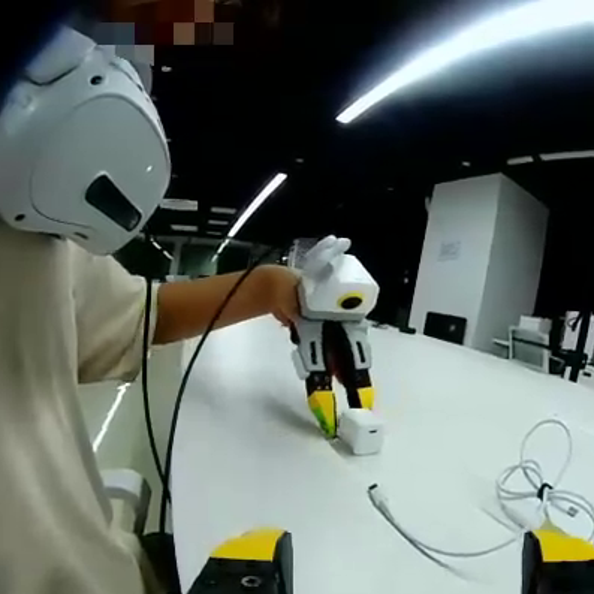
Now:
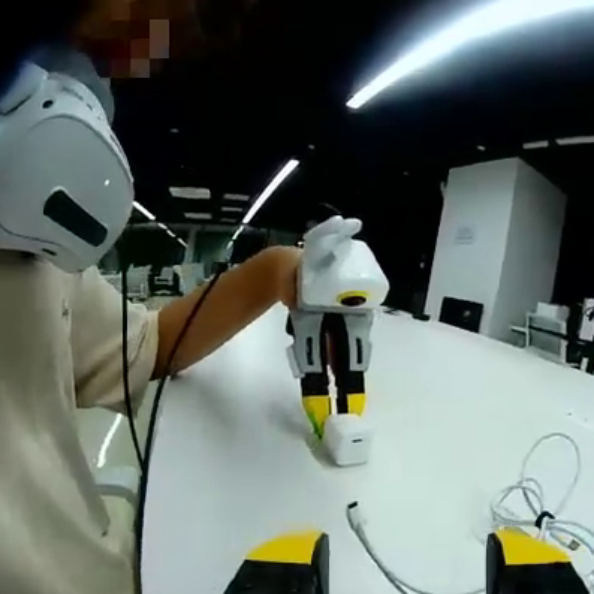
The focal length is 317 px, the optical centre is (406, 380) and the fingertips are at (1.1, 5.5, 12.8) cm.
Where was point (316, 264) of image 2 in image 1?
[316, 274]
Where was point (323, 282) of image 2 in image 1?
[324, 289]
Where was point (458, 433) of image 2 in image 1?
[457, 427]
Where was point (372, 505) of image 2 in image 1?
[389, 486]
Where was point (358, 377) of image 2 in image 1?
[363, 374]
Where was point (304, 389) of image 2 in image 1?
[309, 388]
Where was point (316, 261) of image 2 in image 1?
[316, 271]
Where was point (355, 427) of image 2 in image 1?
[370, 419]
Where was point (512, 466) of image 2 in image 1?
[511, 450]
